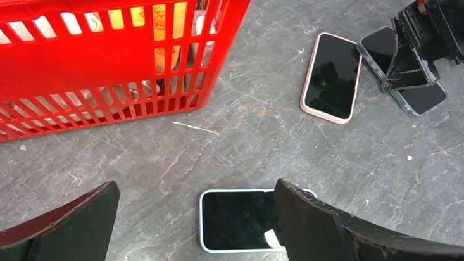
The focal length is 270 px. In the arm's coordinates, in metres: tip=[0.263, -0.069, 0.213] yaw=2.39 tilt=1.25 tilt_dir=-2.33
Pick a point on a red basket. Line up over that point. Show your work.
Red basket: pixel (19, 87)
Spot straight below the gripper: (194, 228)
Gap right in the image ≈ -0.160 m
Gap up in the image ≈ 0.109 m
Image right, in the arm's axes = (cos(yaw), sin(yaw)) = (cos(2.39), sin(2.39)) = (-0.731, 0.683)
Image up, in the arm's axes = (-sin(yaw), cos(yaw)) = (-0.683, -0.731)
Move = gap right × image right + gap up × image up = -0.160 × (-0.731, 0.683) + 0.109 × (-0.683, -0.731) = (0.043, -0.189) m
Target = tip + move = (0.263, -0.069) + (0.043, -0.189) = (0.306, -0.258) m
Distance to move = √(0.043² + (-0.189)²) = 0.194 m
Lined up to begin with (within 0.02 m)? 0.194 ≥ 0.02, so no
